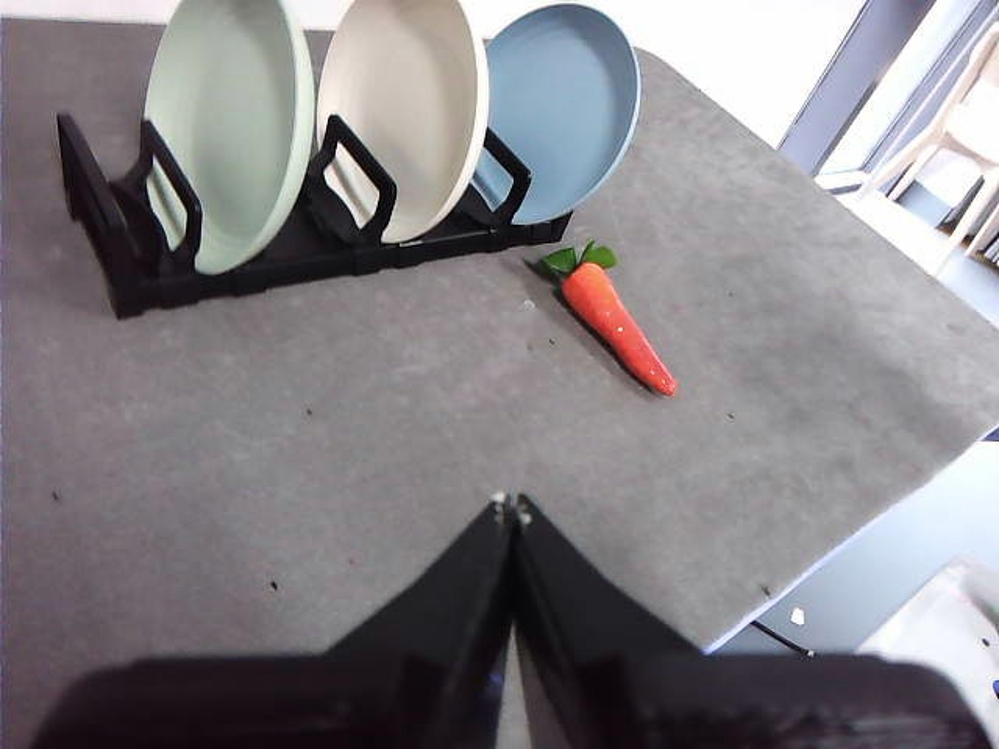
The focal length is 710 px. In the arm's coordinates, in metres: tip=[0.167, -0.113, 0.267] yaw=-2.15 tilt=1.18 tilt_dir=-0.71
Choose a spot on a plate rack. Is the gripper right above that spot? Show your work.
Plate rack: at (281, 267)
Going straight down, the gripper lands: below the image
Error right in the image ~ -0.104 m
Error up in the image ~ 0.360 m
Image right, in the arm's axes = (cos(yaw), sin(yaw)) = (cos(-2.15), sin(-2.15)) = (-0.547, -0.837)
Image up, in the arm's axes = (-sin(yaw), cos(yaw)) = (0.837, -0.547)
Move = error right * image right + error up * image up = -0.104 * (-0.547, -0.837) + 0.360 * (0.837, -0.547) = (0.358, -0.110) m
Goal = tip + move = (0.167, -0.113) + (0.358, -0.110) = (0.525, -0.223) m
Length of the move = sqrt(0.358**2 + (-0.110)**2) = 0.375 m
Lined up (within 0.02 m)? 0.375 >= 0.02, so no
